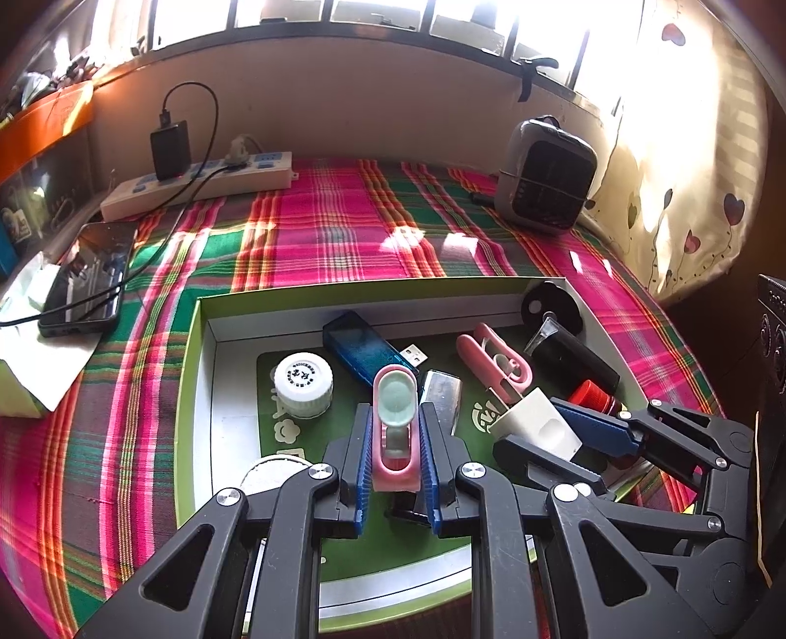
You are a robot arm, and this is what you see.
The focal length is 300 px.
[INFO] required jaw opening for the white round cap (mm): 27
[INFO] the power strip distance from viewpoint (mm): 269
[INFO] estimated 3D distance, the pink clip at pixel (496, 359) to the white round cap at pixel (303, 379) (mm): 106
